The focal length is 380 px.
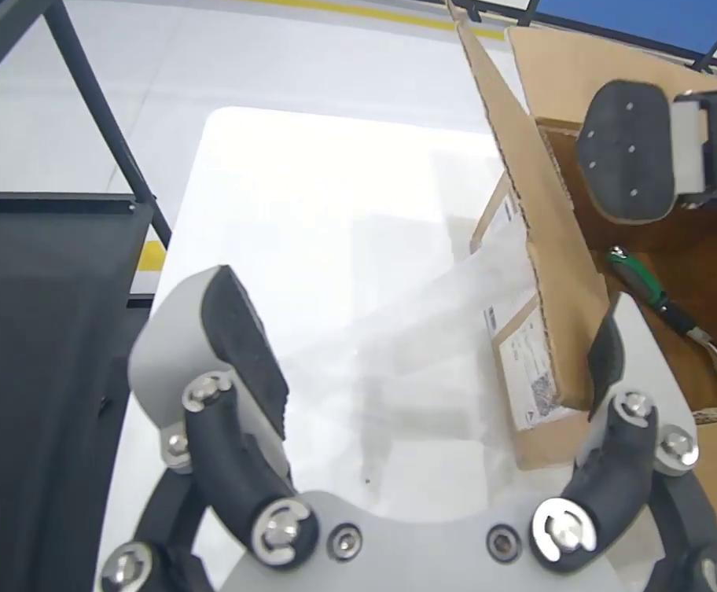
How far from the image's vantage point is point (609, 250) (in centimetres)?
39.4

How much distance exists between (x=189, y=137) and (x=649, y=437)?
154.6 centimetres

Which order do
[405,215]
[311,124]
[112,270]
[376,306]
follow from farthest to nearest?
[112,270] → [311,124] → [405,215] → [376,306]

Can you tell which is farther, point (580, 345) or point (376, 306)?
point (376, 306)

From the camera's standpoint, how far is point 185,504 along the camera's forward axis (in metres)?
0.083

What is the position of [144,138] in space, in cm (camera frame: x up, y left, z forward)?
(52.3, 71.0, 132.8)

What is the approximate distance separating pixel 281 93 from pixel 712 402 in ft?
5.476

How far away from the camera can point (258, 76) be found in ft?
5.171

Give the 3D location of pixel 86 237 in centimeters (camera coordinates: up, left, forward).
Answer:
(9.3, 43.1, 65.6)

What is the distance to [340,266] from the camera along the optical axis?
14.99 inches

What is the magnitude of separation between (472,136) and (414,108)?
1244 mm

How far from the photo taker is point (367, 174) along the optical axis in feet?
1.462

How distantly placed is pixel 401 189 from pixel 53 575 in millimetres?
583

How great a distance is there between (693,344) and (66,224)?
90.6 centimetres

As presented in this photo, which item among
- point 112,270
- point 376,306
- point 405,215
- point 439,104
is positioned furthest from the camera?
point 439,104

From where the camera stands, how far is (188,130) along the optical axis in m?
1.373

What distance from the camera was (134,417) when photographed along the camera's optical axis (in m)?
0.302

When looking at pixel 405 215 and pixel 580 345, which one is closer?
pixel 580 345

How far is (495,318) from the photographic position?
0.330m

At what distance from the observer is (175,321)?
94 millimetres

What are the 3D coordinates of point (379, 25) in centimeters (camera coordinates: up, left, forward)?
(144.1, -9.7, 191.4)

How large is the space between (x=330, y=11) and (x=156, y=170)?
136.8cm

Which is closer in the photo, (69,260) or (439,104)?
(69,260)
